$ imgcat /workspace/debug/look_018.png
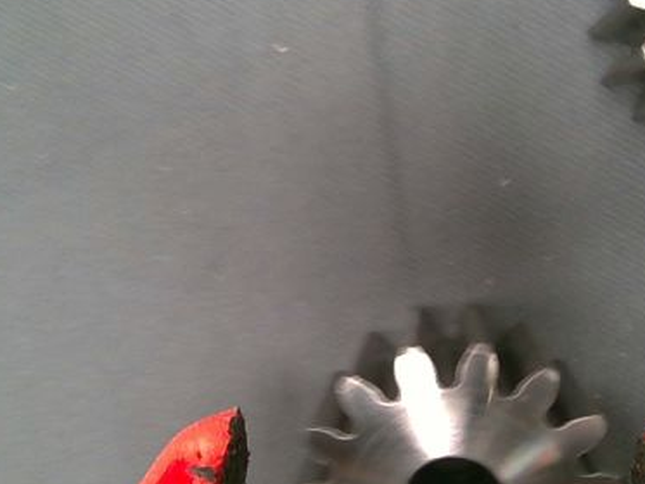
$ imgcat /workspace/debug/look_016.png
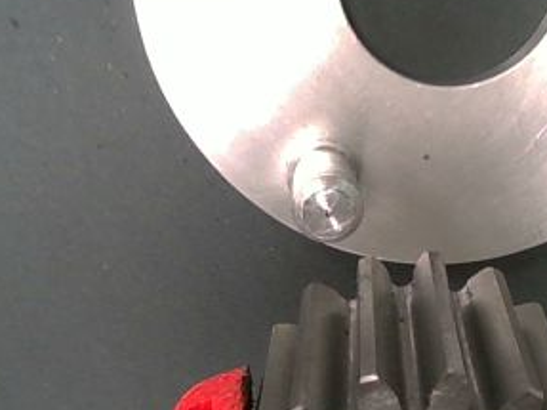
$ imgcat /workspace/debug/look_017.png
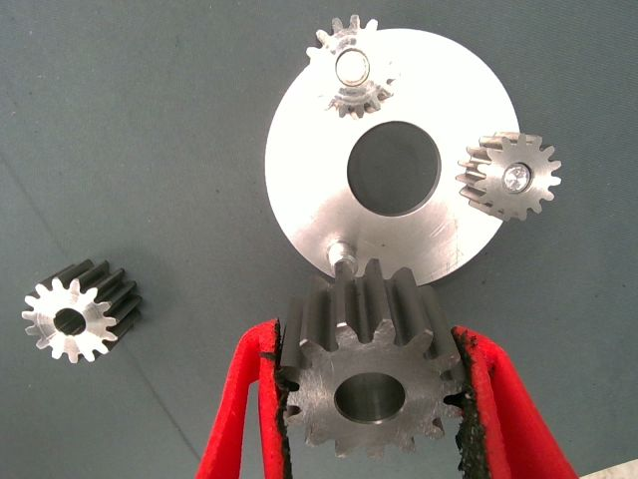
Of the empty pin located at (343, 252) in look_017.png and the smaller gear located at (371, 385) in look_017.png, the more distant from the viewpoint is the empty pin.
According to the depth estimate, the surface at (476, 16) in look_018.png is 123 millimeters from the camera.
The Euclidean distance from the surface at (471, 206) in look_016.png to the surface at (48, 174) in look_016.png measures 103 millimeters.
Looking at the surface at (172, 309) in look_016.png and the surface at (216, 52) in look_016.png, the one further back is the surface at (172, 309) in look_016.png.
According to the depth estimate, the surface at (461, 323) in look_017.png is 246 millimeters from the camera.
